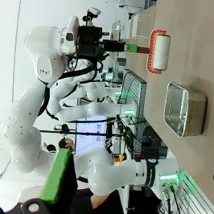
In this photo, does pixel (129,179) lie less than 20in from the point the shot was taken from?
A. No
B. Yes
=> A
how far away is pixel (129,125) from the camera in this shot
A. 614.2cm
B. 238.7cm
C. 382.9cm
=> B
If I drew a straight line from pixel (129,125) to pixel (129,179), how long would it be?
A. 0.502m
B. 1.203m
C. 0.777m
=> B
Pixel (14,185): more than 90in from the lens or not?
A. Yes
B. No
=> A
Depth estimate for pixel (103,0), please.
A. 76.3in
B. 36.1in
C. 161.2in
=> C
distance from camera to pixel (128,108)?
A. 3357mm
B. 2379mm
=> B
